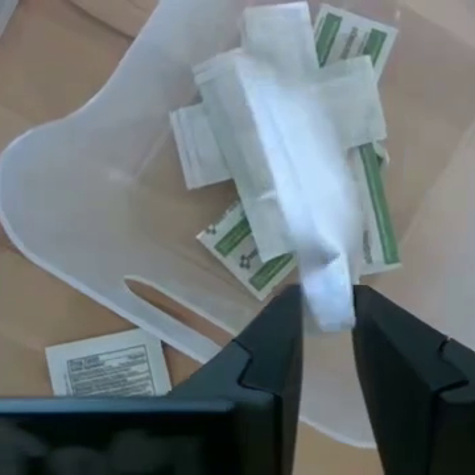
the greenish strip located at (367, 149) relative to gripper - 1.9 centimetres to the right, 2.6 centimetres up, 8.6 centimetres forward.
